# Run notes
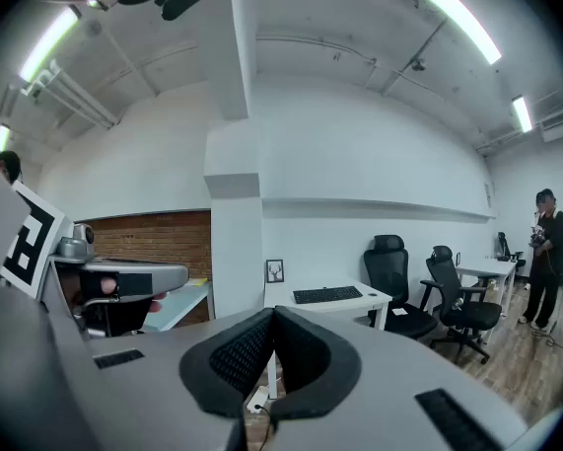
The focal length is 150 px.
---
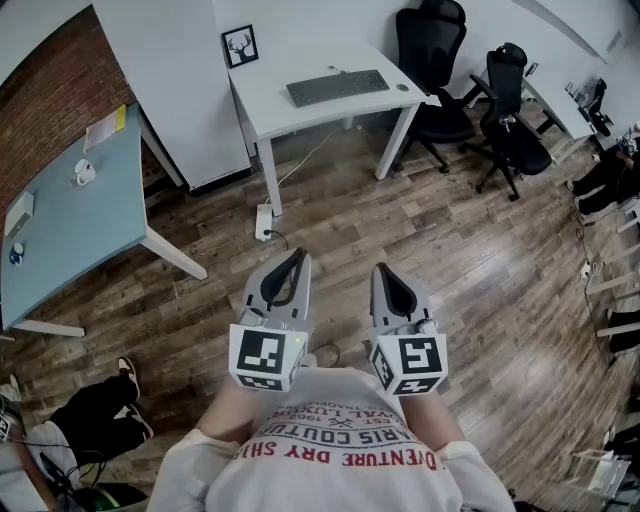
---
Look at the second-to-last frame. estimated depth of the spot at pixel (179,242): 124.4 centimeters
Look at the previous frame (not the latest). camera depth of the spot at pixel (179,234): 125.0 centimeters
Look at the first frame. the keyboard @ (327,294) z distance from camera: 85.7 centimeters
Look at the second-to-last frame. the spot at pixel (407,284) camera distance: 116.8 centimeters
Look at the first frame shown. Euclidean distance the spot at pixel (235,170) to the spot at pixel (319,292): 100.9 centimeters
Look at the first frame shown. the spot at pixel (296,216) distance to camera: 135.2 centimeters
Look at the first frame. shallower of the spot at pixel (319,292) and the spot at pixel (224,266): The spot at pixel (319,292)
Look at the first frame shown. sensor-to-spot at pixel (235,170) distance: 99.9 centimeters
